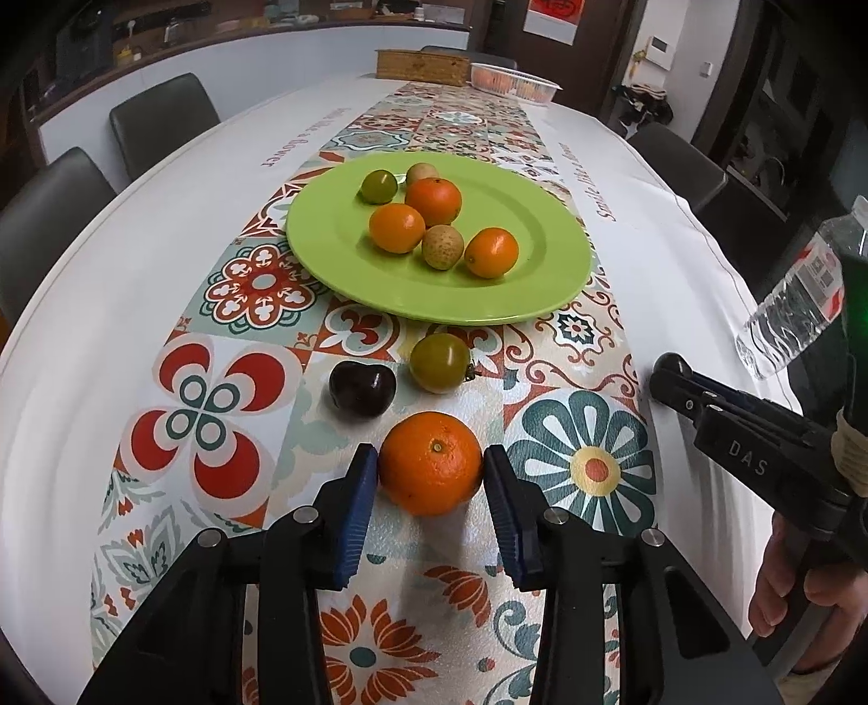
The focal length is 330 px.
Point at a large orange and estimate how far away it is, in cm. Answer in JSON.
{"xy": [431, 463], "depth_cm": 10.5}
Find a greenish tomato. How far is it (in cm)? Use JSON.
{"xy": [439, 361], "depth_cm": 14.4}
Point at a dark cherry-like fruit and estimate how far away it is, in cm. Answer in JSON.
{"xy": [362, 388], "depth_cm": 13.3}
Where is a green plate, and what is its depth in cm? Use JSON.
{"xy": [542, 254], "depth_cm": 21.6}
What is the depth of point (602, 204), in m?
0.317
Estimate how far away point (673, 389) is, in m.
0.156
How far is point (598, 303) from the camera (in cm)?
21.3
